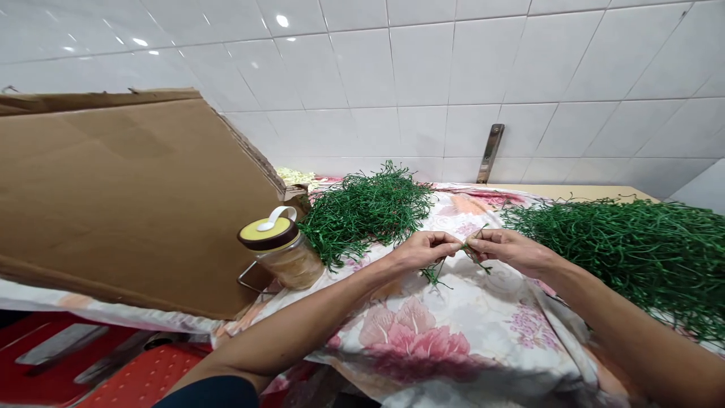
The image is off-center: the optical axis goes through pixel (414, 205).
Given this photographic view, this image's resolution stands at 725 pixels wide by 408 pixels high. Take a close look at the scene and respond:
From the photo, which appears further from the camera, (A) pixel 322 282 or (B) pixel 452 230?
(B) pixel 452 230

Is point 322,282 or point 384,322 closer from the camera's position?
point 384,322

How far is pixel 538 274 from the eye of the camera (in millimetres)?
267

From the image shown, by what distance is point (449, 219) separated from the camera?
498mm

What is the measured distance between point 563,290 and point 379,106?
676 mm

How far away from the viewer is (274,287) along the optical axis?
0.350 m

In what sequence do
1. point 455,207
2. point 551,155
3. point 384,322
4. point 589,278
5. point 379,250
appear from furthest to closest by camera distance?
point 551,155 > point 455,207 > point 379,250 > point 384,322 > point 589,278

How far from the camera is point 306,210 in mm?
457

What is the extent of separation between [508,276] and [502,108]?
56.4cm

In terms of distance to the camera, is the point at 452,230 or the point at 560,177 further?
the point at 560,177

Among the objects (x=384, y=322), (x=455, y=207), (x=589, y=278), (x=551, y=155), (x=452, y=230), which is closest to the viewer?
(x=589, y=278)

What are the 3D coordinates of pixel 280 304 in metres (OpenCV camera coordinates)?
(-0.232, 0.228, 0.316)

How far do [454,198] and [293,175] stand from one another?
24.52 inches

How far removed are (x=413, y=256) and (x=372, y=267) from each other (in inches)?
2.64

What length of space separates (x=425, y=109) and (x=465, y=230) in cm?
46.6

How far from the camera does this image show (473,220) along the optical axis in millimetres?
493

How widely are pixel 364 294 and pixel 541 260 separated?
0.848 ft

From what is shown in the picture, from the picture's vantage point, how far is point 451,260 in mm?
383

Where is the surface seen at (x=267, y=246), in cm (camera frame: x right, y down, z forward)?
(-20.1, 7.6, 24.9)

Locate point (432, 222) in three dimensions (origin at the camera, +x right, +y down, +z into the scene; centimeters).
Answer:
(4.7, 6.6, 48.8)

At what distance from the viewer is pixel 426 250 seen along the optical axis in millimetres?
276

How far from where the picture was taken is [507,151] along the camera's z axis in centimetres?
61.6

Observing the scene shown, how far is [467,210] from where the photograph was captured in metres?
0.530
